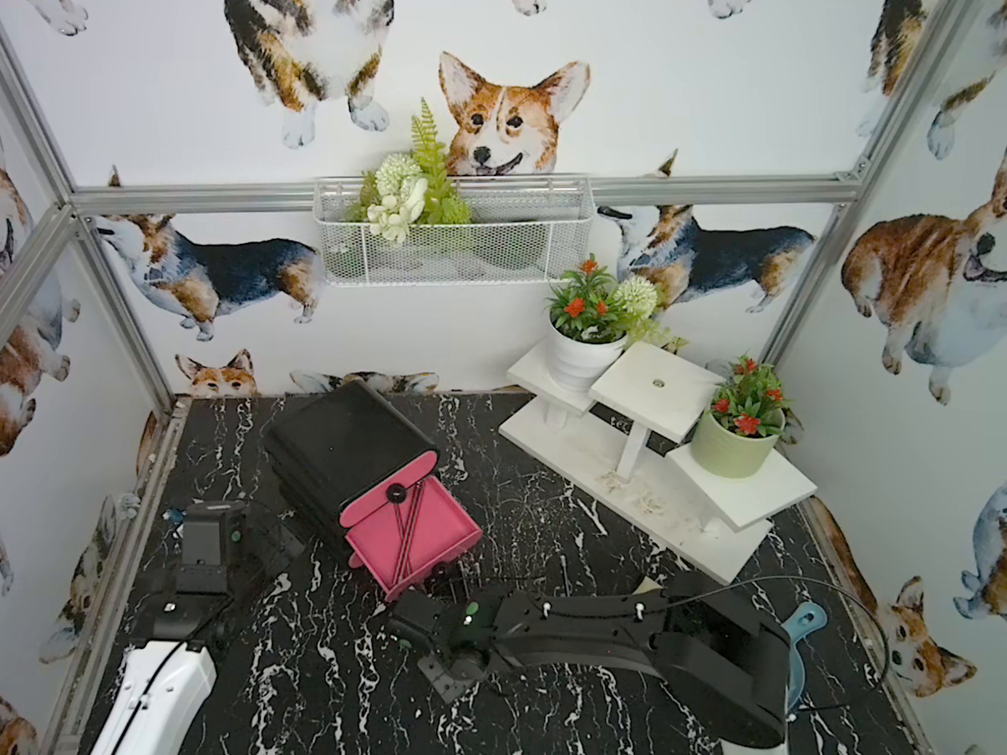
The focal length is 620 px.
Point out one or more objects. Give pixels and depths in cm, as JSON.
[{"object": "white pot red flowers", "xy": [592, 316], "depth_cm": 92.1}, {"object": "green pot red flowers", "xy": [737, 433], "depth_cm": 83.4}, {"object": "green fern white flowers", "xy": [399, 193], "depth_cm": 81.0}]
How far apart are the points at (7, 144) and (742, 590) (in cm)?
122.4
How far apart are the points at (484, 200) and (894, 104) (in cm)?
57.6
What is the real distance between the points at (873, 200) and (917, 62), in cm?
18.0
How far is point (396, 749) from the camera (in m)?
0.823
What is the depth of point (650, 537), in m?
1.024
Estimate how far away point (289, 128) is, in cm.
88.6
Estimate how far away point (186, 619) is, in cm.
55.1
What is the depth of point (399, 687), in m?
0.876
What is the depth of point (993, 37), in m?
0.751
